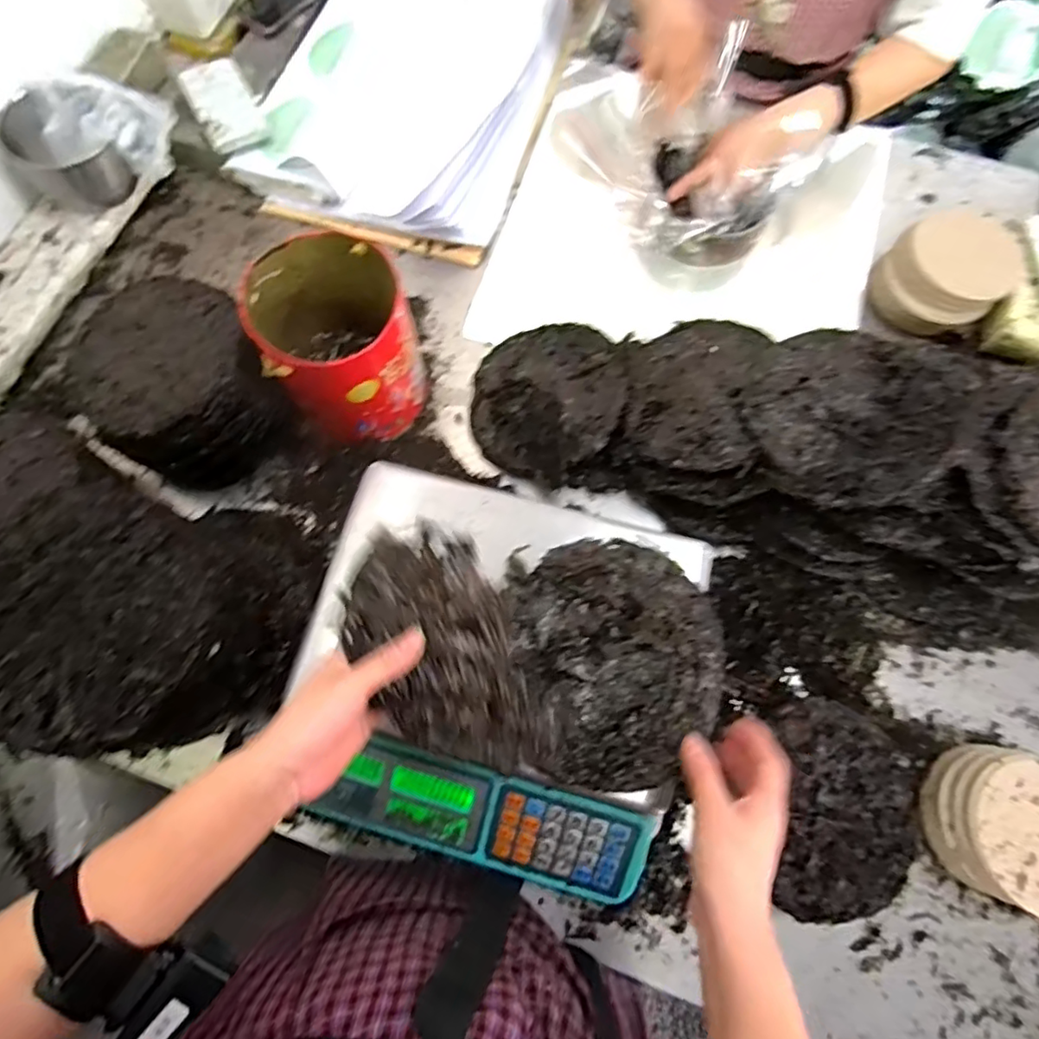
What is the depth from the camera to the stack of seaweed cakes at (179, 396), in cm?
70.2
